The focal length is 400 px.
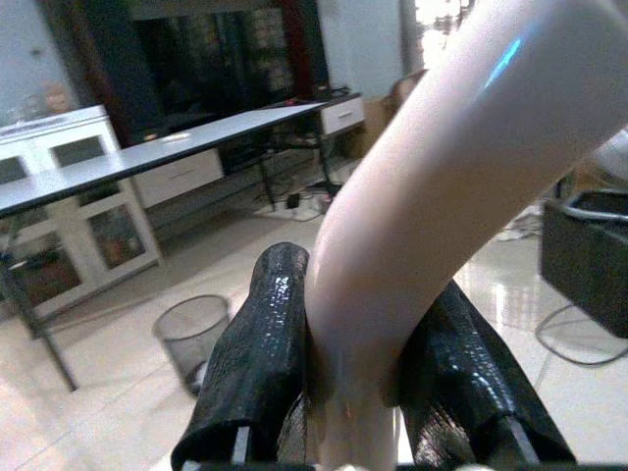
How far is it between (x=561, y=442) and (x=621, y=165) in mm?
1195

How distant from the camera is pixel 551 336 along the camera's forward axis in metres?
1.077

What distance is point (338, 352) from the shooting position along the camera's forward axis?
0.065m

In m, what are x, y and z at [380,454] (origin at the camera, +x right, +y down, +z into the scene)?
(0.014, 0.047, 0.084)

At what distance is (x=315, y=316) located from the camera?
0.215ft

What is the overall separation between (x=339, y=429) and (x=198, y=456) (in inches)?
1.05

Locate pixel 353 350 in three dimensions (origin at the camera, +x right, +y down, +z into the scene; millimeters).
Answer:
(7, 19, 64)

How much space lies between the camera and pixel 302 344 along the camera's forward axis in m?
0.062

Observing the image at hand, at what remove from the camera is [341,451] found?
80 millimetres

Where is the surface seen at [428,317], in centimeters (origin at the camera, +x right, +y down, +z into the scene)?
(1.9, 1.4, 6.4)

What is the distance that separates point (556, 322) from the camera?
1.116 metres

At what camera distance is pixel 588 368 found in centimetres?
97.0

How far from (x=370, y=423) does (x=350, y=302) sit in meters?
0.031

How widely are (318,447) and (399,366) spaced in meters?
0.028

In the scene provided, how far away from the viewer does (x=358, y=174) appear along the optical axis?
63 mm

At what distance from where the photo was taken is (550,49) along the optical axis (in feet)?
0.210
